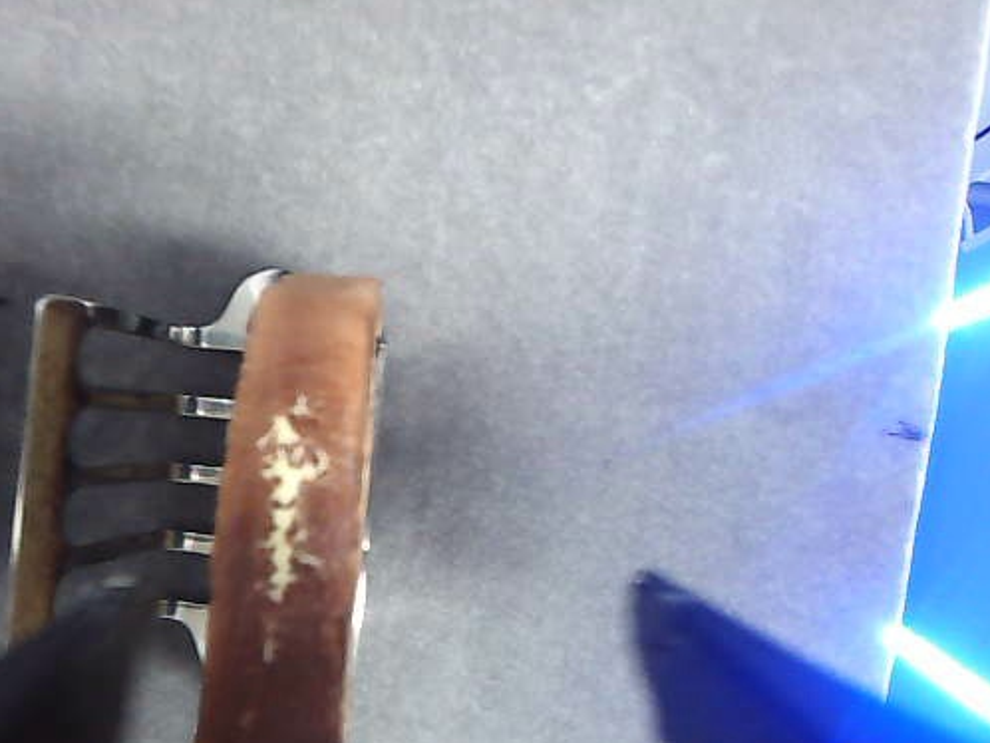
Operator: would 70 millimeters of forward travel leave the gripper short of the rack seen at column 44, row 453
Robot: yep
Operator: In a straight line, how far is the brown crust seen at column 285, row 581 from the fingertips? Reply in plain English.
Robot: Around 29 millimeters to the brown crust seen at column 285, row 581.
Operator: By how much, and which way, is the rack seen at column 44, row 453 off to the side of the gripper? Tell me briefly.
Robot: Approximately 87 millimeters left.
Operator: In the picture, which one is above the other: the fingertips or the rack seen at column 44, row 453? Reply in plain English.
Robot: In the picture, the rack seen at column 44, row 453 is above the fingertips.
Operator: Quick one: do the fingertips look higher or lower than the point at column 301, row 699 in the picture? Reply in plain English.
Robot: The fingertips are higher in the picture.
